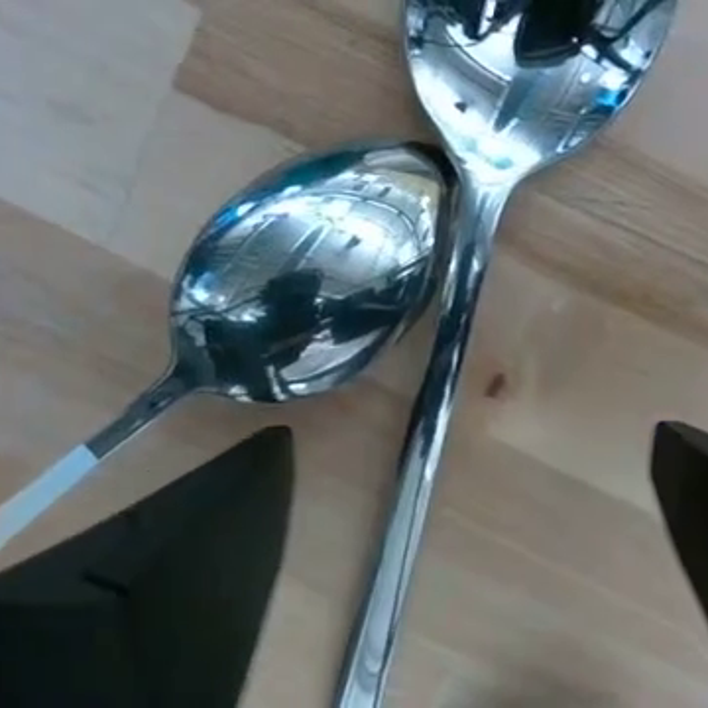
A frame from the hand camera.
lateral delta fingertips to the silver spoon seen at (x=305, y=278)
I need it in mm. Tell me briefly. From here, 29 millimeters left.
